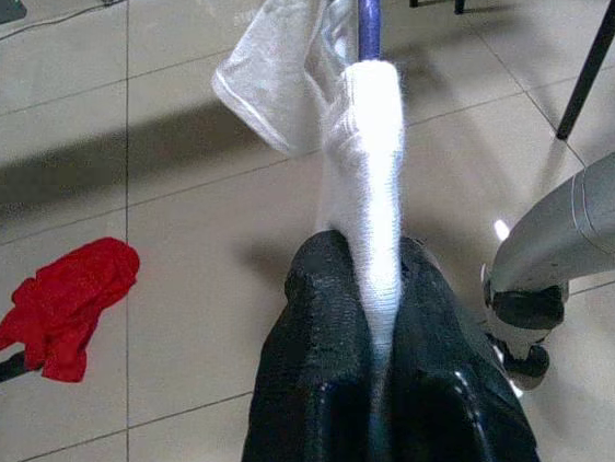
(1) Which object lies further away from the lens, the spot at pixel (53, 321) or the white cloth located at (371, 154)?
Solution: The spot at pixel (53, 321).
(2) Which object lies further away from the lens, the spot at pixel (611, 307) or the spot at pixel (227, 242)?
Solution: The spot at pixel (227, 242).
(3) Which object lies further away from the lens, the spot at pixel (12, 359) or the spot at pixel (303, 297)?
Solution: The spot at pixel (12, 359).
